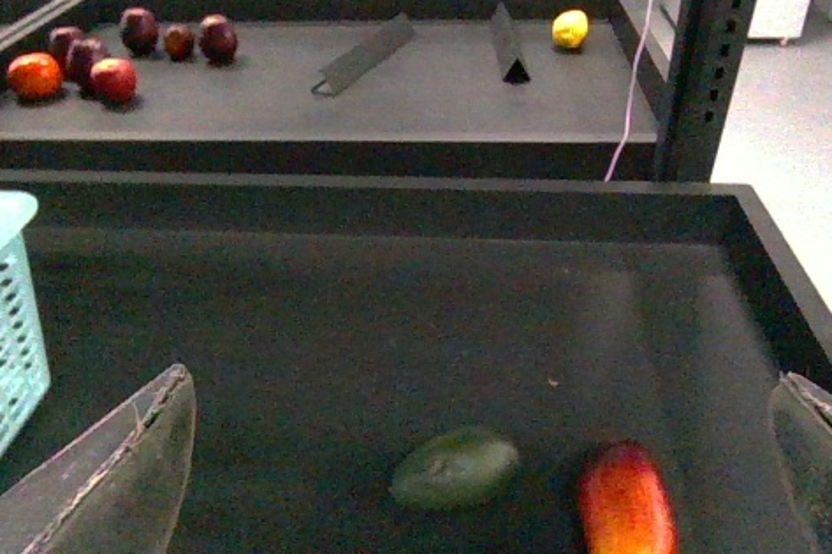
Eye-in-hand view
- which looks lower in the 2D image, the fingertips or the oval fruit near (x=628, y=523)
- The oval fruit near (x=628, y=523).
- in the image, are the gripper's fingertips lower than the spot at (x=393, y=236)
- Yes.
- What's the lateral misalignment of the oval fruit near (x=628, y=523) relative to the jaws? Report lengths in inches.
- Right: 5.0 in.
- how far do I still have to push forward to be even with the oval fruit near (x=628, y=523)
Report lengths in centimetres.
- 22.8 cm.
